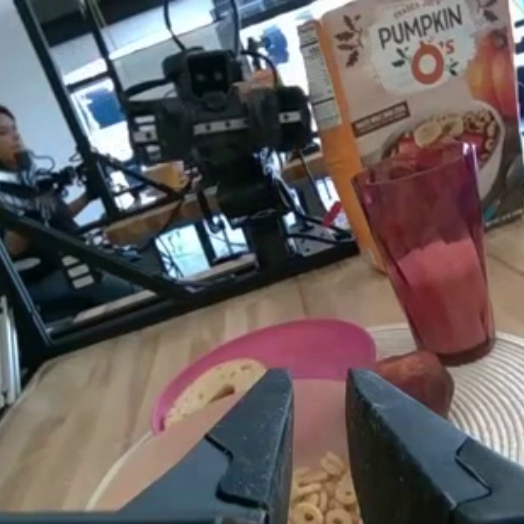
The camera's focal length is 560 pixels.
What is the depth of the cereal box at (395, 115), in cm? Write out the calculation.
True span ~ 22.8 cm
Edges: (319, 122), (516, 105)
Span in pixels = sqrt((516 - 319)**2 + (122 - 105)**2) = 198 px
Depth = focal length * true span / span in pixels = 560 * 22.8 / 198 = 64.5 cm
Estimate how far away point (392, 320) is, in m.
0.548
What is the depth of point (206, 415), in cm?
35.9
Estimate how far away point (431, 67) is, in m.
0.596
